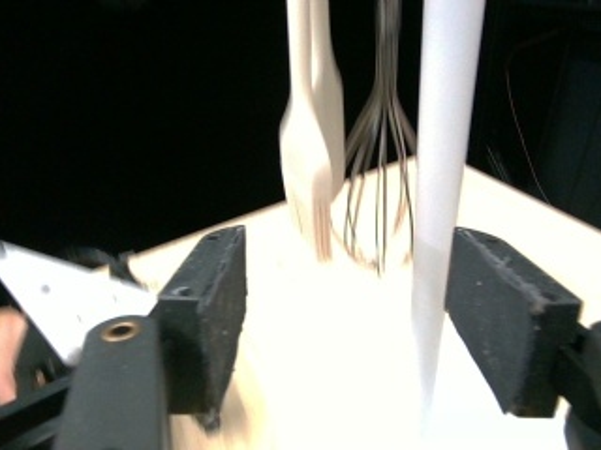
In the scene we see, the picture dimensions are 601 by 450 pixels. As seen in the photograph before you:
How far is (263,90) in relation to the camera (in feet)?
3.730

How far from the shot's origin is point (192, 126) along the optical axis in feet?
3.594

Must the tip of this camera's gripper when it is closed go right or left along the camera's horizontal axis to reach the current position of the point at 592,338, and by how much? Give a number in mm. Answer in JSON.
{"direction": "right", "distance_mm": 36}

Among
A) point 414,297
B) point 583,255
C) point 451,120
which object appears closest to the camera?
point 451,120

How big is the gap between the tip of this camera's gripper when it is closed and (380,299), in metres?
0.324

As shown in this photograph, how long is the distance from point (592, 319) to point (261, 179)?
998mm

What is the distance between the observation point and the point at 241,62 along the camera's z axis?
3.524 ft

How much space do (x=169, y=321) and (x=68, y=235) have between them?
118.3cm

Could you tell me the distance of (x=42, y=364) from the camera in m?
0.242

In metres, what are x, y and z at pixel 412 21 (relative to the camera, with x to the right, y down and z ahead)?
(0.329, -0.600, 1.189)

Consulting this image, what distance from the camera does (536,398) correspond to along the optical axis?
2.88 inches

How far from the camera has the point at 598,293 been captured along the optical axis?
395 millimetres

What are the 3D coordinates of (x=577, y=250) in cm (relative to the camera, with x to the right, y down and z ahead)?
(30.8, 2.8, 44.6)

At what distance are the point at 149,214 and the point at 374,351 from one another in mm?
941

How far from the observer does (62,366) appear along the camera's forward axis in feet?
0.803

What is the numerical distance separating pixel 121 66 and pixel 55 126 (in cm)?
20.8

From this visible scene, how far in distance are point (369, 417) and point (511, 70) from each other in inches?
50.01

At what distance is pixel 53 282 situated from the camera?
0.763ft

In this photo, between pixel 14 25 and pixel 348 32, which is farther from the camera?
pixel 348 32

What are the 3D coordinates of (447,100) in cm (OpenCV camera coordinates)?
(5.1, -4.3, 14.0)

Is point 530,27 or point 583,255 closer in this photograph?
point 583,255

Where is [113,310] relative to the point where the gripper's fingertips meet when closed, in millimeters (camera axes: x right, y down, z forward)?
(-119, 43, 126)

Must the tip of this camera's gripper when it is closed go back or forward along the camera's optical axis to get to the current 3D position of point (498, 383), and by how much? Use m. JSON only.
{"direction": "back", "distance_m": 0.032}

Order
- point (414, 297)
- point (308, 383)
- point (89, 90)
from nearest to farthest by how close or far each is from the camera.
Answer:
point (414, 297) < point (308, 383) < point (89, 90)

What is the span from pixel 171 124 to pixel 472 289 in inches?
42.61

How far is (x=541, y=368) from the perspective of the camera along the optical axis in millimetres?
71

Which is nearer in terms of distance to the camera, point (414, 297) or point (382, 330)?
point (414, 297)
